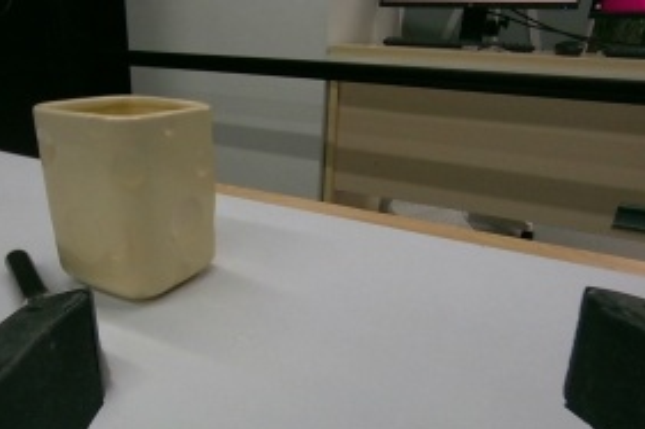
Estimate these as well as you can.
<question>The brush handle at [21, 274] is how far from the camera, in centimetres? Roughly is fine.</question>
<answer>about 30 centimetres</answer>
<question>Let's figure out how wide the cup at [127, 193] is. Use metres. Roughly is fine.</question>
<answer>about 0.10 metres</answer>
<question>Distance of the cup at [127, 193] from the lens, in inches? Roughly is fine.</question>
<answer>about 10 inches</answer>
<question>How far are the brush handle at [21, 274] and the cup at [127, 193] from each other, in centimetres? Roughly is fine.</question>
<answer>about 10 centimetres</answer>
